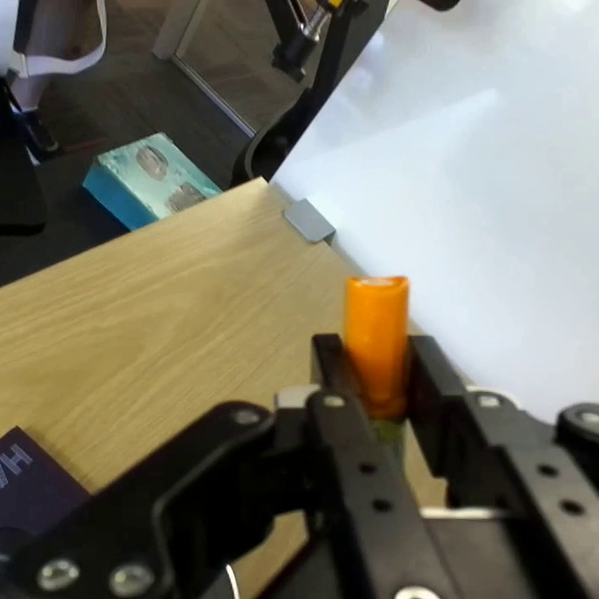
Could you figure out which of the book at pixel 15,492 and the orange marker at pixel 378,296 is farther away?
the book
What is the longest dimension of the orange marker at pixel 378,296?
4 cm
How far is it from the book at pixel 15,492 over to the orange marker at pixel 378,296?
31 cm
